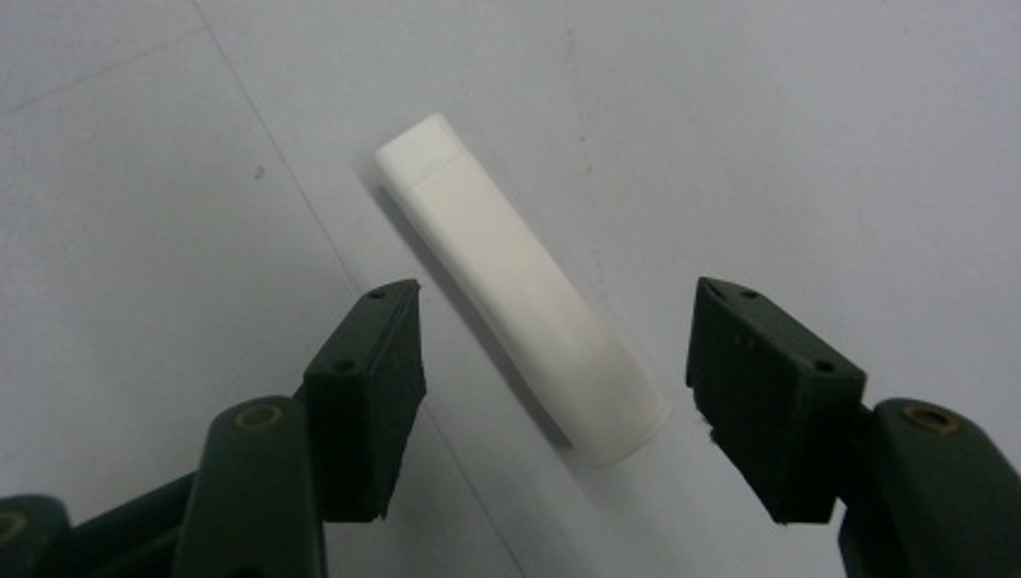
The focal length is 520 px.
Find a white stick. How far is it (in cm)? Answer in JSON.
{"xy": [523, 287], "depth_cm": 11.9}
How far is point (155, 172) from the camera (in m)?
0.13
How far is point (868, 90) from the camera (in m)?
0.16
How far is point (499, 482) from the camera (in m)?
0.13
